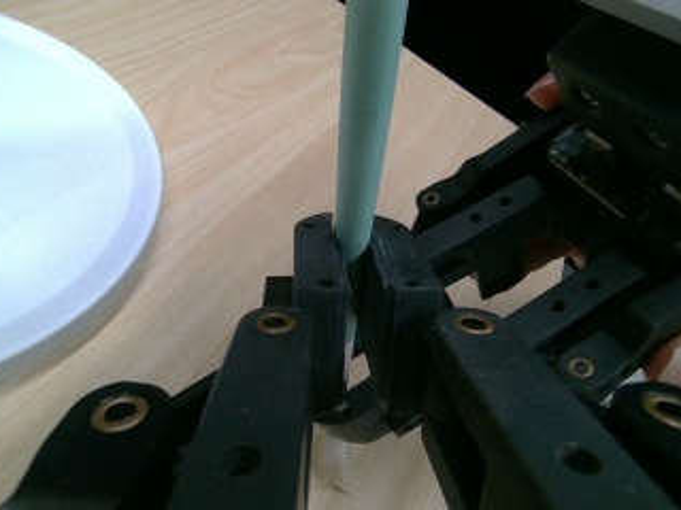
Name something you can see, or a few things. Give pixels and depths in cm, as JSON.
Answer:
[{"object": "pale green handle", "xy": [371, 117], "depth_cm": 8.0}]

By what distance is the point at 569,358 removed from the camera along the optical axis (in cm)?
11.5

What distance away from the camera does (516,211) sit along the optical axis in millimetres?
146

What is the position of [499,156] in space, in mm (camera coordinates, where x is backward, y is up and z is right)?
(-156, 33, 52)

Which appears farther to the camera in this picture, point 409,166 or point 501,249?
point 409,166

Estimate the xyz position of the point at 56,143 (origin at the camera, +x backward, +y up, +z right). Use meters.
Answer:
(-0.200, 0.050, -0.128)

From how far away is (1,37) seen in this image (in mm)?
222

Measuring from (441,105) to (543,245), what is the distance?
0.272m

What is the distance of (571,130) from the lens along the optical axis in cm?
14.7

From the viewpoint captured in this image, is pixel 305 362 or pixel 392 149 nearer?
pixel 305 362

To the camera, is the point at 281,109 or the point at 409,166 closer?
the point at 281,109

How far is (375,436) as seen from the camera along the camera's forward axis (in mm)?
138

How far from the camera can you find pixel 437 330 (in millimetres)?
76

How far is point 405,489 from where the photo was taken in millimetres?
189

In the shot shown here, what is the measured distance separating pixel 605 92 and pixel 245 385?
0.374 feet

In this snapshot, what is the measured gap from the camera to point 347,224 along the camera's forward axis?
0.321ft

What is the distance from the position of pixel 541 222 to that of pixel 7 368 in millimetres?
182
